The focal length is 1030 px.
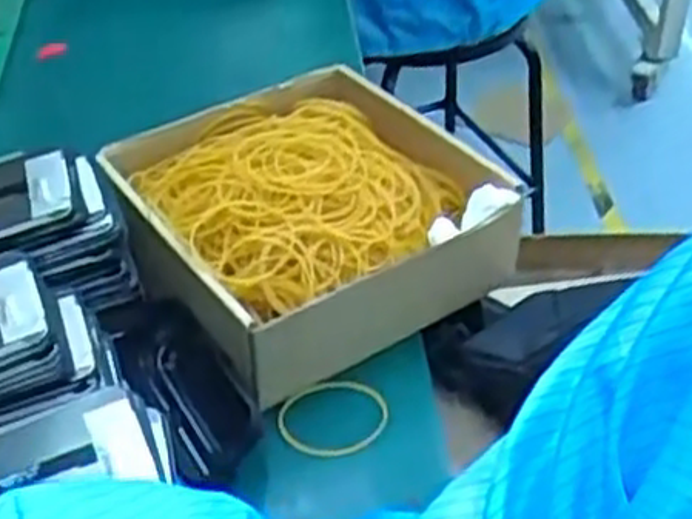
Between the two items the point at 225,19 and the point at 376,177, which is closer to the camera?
the point at 376,177

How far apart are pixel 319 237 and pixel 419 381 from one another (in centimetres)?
9.7

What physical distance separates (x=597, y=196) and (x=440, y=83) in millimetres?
445

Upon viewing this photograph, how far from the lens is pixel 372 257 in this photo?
22.92 inches

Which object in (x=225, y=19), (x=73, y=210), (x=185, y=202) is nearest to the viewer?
(x=73, y=210)

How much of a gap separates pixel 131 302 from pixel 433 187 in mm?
199

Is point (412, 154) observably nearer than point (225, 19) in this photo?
Yes

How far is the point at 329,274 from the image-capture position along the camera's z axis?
0.564 metres

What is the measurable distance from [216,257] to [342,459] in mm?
132

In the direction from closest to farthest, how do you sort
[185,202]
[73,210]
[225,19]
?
[73,210], [185,202], [225,19]

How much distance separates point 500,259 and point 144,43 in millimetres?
516

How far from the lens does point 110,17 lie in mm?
967

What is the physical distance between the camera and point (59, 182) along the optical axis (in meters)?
0.555

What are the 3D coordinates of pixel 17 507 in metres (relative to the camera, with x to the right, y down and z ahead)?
(-0.086, 0.065, 0.260)

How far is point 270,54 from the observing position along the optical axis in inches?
45.15

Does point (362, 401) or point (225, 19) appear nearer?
point (362, 401)

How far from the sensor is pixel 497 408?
25.38 inches

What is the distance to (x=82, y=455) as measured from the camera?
456mm

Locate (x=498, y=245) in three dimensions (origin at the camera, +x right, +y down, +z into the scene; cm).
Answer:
(8.7, -0.8, 61.2)

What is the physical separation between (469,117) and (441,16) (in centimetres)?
73.3

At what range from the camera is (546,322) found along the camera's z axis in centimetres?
61.4

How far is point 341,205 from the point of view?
1.938ft

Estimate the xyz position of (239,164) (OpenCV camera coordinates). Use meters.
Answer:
(-0.064, -0.057, 0.612)
